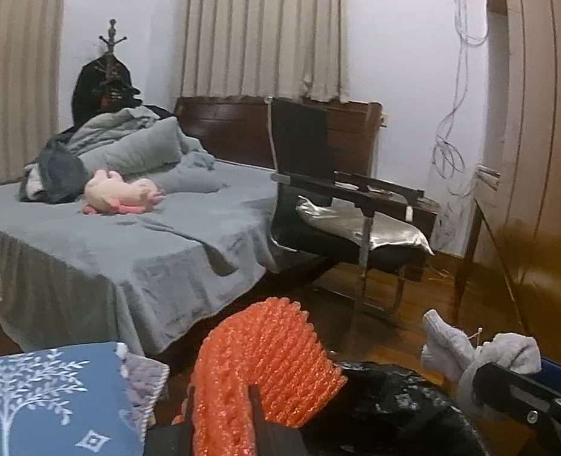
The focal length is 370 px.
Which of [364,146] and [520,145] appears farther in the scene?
[364,146]

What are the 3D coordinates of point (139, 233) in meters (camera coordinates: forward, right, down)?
(1.025, -0.407, 0.008)

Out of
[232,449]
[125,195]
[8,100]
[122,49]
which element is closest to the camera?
[232,449]

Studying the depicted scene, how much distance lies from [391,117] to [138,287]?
214.8cm

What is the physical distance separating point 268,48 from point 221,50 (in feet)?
1.391

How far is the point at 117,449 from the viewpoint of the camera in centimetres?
28.1

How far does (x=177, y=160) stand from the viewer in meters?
1.743

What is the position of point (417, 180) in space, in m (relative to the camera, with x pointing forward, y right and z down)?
(2.436, 0.946, -0.356)

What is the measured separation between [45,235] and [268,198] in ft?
3.174

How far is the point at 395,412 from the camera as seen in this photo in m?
0.381

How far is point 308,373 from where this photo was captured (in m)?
0.149

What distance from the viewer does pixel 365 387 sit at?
0.414 meters

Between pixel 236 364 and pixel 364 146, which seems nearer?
pixel 236 364

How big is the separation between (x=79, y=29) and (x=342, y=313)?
116.61 inches

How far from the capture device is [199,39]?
112.89 inches

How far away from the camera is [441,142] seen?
2.314m

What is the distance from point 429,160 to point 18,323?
250.7cm

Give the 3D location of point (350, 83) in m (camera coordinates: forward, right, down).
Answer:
(2.505, 0.522, -1.050)

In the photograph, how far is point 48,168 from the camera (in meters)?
1.495

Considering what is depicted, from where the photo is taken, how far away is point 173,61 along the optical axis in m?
3.076

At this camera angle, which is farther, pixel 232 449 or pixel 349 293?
pixel 349 293

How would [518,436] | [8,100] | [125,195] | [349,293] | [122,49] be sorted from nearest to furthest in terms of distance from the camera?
[518,436] < [125,195] < [349,293] < [8,100] < [122,49]

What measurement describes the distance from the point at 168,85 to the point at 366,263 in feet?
9.088
